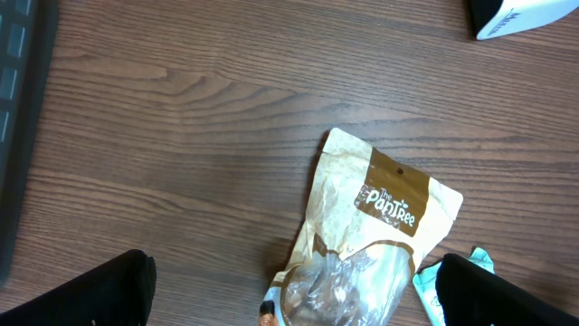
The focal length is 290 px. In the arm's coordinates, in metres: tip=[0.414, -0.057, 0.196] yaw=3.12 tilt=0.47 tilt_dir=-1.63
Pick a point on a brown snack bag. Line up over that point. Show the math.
Brown snack bag: at (383, 211)
Going straight down, the gripper lands at: (285, 200)
Offset right in the picture ~ 0.086 m
Offset up in the picture ~ -0.004 m
Picture right, in the arm's axes = (cos(yaw), sin(yaw)) = (cos(3.12), sin(3.12)) = (-1.000, 0.022)
Picture up, in the arm's axes = (-sin(yaw), cos(yaw)) = (-0.022, -1.000)
Move = offset right * picture right + offset up * picture up = 0.086 * (-1.000, 0.022) + (-0.004) * (-0.022, -1.000) = (-0.086, 0.006) m
Goal = tip + move = (0.414, -0.057) + (-0.086, 0.006) = (0.328, -0.051) m
Distance to move = sqrt((-0.086)**2 + 0.006**2) = 0.086 m
Lined up already (within 0.02 m)? 0.086 >= 0.02, so no
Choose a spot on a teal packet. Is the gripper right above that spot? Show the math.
Teal packet: at (425, 279)
Going straight down, the gripper lands at: (285, 200)
Offset right in the picture ~ 0.143 m
Offset up in the picture ~ -0.078 m
Picture right, in the arm's axes = (cos(yaw), sin(yaw)) = (cos(3.12), sin(3.12)) = (-1.000, 0.022)
Picture up, in the arm's axes = (-sin(yaw), cos(yaw)) = (-0.022, -1.000)
Move = offset right * picture right + offset up * picture up = 0.143 * (-1.000, 0.022) + (-0.078) * (-0.022, -1.000) = (-0.141, 0.081) m
Goal = tip + move = (0.414, -0.057) + (-0.141, 0.081) = (0.273, 0.024) m
Distance to move = sqrt((-0.141)**2 + 0.081**2) = 0.163 m
Lined up (within 0.02 m)? 0.163 >= 0.02, so no
